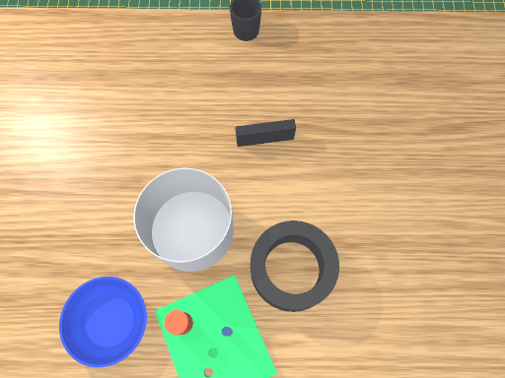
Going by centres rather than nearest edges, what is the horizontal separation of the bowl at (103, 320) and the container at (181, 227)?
~16.2cm
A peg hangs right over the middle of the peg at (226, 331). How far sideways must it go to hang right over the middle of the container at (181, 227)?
~14.9cm
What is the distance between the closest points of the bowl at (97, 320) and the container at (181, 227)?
~4.7cm
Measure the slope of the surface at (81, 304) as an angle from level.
~46 deg
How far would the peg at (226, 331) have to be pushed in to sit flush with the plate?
~4.3cm
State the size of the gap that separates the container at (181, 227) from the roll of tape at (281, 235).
~3.4cm
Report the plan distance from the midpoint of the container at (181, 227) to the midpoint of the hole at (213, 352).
~16.8cm
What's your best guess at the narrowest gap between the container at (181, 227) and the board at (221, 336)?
~2.5cm
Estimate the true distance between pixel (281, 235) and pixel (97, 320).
~26.9cm
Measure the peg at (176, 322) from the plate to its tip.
~4.7cm
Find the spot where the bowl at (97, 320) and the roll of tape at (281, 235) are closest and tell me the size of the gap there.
~14.1cm
